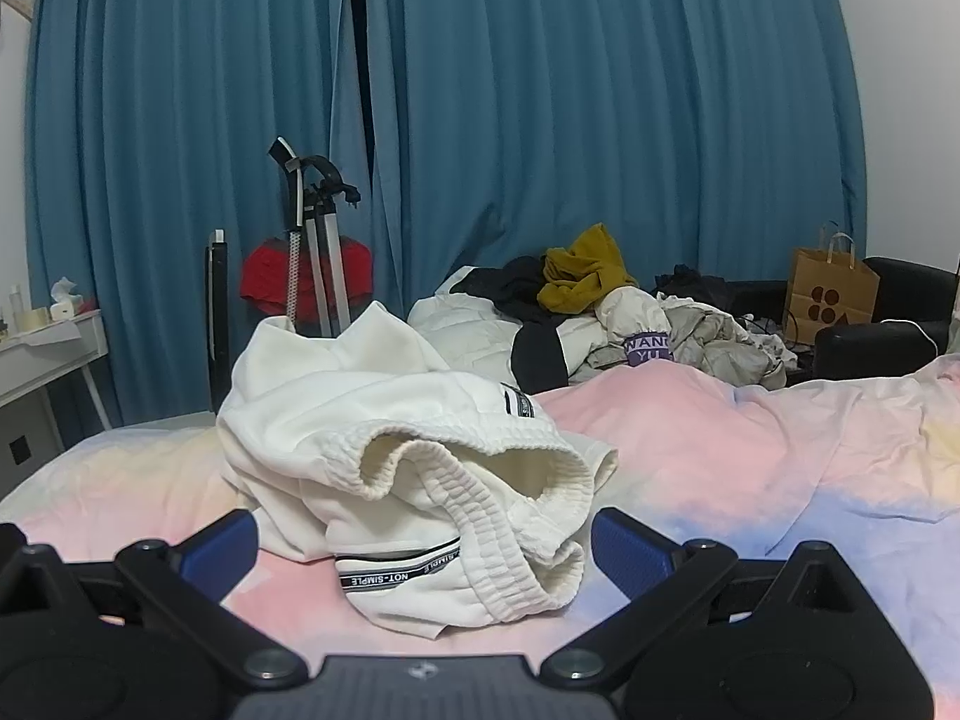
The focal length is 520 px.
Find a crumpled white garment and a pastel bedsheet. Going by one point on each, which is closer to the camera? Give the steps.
Crumpled white garment: pixel (410, 472), depth ≈ 38.3 cm
Pastel bedsheet: pixel (768, 447), depth ≈ 47.5 cm
Compare the depths: 38.3 < 47.5
Answer: crumpled white garment
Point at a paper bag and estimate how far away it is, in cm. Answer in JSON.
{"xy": [831, 292], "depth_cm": 124.1}
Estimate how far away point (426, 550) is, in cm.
38.9
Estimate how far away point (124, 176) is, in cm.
156.2
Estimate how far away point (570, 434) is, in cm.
53.1
